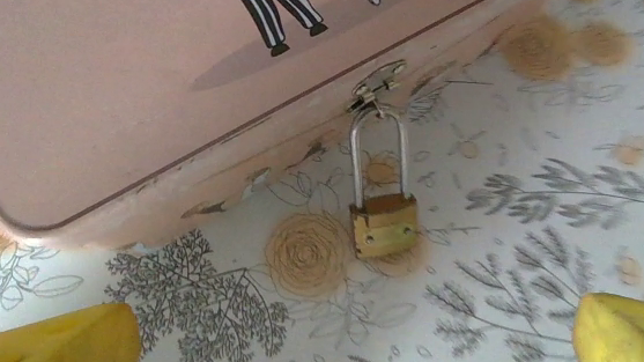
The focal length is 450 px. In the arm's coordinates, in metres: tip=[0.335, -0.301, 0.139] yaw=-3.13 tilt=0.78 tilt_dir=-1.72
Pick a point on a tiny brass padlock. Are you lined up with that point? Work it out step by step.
Tiny brass padlock: at (384, 220)
Spot straight below the gripper: (312, 313)
Offset right in the picture: about 0.029 m
Offset up in the picture: about 0.039 m
Picture right, in the arm's axes = (cos(yaw), sin(yaw)) = (cos(-3.13), sin(-3.13)) = (-1.000, -0.012)
Picture up, in the arm's axes = (-sin(yaw), cos(yaw)) = (0.012, -1.000)
Move = offset right * picture right + offset up * picture up = 0.029 * (-1.000, -0.012) + 0.039 * (0.012, -1.000) = (-0.029, -0.039) m
Goal = tip + move = (0.335, -0.301) + (-0.029, -0.039) = (0.306, -0.340) m
Length of the move = sqrt((-0.029)^2 + (-0.039)^2) = 0.049 m
Lined up (within 0.02 m)? 0.049 >= 0.02, so no
